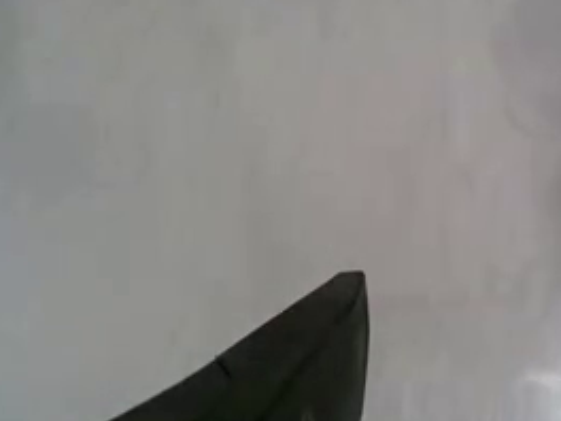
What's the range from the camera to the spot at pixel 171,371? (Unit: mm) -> Maybe 237 millimetres.
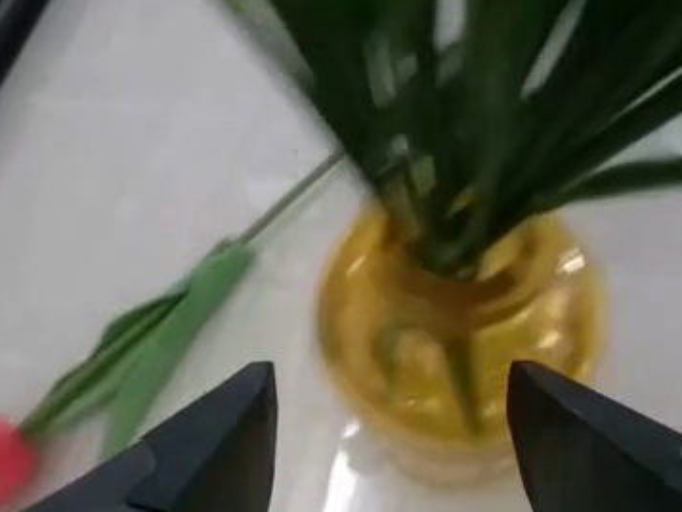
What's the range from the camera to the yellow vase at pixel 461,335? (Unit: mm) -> Maybe 117 millimetres.
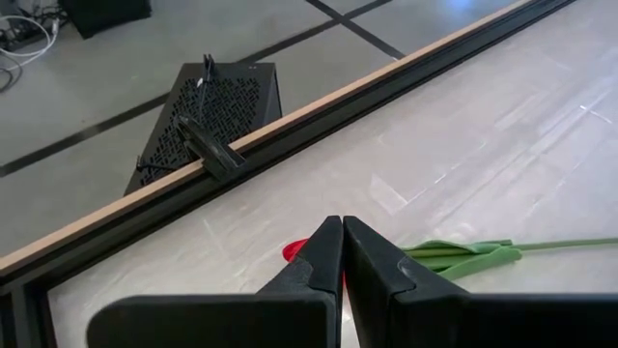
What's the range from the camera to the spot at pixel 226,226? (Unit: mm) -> Maybe 225 millimetres.
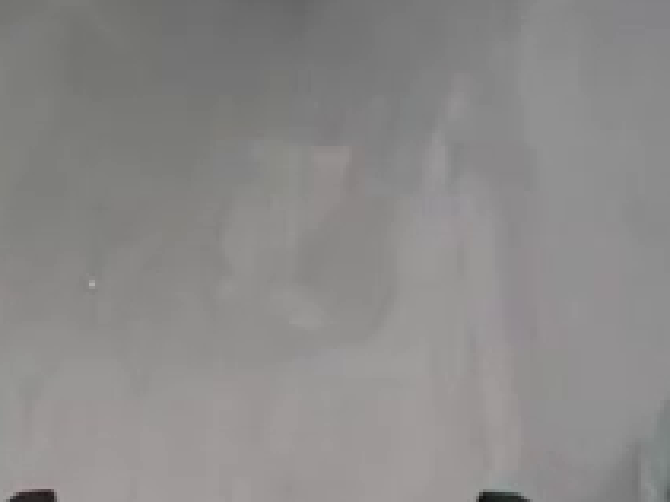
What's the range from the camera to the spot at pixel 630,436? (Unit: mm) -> Maybe 301 millimetres.
